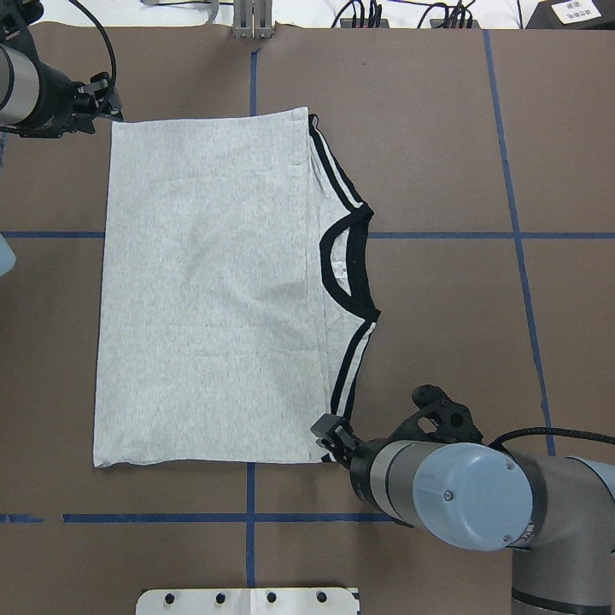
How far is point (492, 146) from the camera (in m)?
0.964
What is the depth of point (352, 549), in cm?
74.5
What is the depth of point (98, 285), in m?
0.863
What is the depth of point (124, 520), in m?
0.757
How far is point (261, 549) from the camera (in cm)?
74.1
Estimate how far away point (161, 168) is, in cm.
92.4
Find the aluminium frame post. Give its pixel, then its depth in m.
(252, 19), 0.991 m
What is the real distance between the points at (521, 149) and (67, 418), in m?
0.803
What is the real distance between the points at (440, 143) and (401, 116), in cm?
7.8
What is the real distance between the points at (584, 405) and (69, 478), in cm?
69.5
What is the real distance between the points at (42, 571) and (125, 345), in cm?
29.8
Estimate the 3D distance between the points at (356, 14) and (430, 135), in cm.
34.9
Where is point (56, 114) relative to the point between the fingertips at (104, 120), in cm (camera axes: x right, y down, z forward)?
-1.2, 4.1, -14.7
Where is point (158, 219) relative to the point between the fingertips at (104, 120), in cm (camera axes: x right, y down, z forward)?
5.5, 12.0, 9.6
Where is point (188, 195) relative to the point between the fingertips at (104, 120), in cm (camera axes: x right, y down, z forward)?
9.7, 7.9, 11.7
